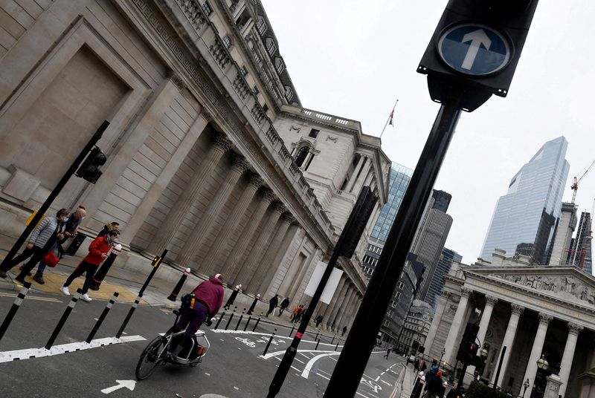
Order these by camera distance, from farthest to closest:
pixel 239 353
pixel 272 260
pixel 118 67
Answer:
pixel 272 260
pixel 118 67
pixel 239 353

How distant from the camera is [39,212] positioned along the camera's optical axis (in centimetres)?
715

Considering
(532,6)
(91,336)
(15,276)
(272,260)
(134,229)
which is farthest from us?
(272,260)

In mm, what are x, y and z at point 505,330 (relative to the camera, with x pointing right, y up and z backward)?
(28722, -18137, -46938)

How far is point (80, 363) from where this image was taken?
5406mm

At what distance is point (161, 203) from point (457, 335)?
4156cm

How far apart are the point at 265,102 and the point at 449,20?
35.2m

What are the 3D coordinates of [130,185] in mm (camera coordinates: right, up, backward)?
(-7284, 600, -14820)

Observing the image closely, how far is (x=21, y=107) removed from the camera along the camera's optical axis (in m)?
10.7

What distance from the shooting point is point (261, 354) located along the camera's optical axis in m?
11.5

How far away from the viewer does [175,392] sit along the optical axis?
18.7ft

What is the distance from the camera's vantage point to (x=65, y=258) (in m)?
12.3

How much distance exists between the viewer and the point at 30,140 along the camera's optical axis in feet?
38.0

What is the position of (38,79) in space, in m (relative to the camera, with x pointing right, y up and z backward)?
(-8.30, 3.82, -10.88)

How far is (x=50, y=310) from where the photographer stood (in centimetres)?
702

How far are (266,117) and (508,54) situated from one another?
2015cm

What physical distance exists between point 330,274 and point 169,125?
12.1 metres

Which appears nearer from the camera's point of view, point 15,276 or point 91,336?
point 91,336

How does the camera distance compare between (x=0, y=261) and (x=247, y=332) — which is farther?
(x=247, y=332)

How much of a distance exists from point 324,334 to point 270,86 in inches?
1091

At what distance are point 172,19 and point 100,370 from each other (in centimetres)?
1316

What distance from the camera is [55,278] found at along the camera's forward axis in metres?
9.37
